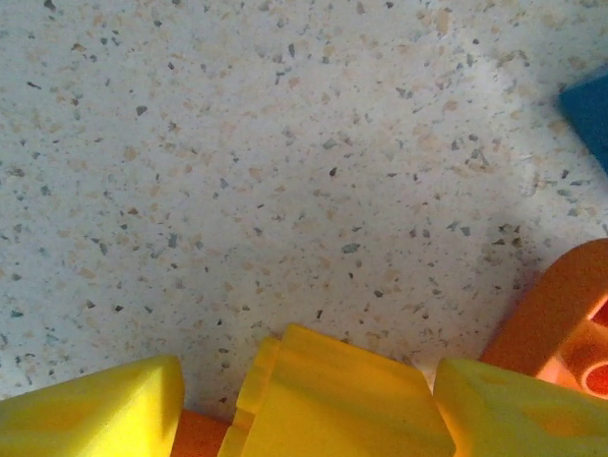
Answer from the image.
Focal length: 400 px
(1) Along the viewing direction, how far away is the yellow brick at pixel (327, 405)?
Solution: It's 72 mm away.
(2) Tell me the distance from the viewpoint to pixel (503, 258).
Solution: 100 mm, roughly.
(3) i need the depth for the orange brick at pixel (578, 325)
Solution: I'd estimate 80 mm.
